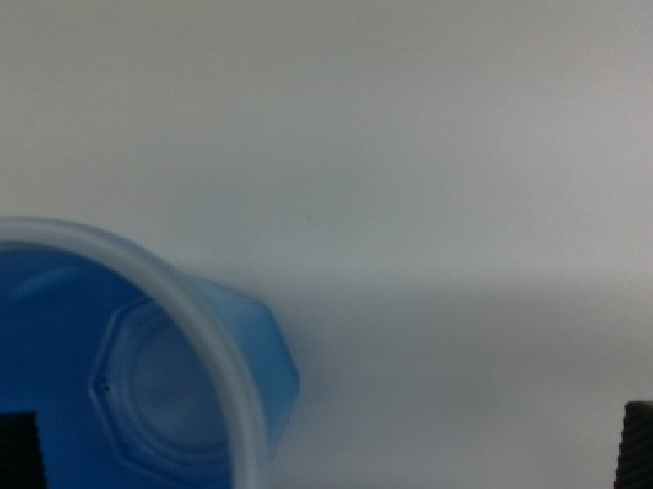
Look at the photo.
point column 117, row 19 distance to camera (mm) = 185
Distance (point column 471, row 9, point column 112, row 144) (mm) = 90
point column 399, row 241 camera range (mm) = 173
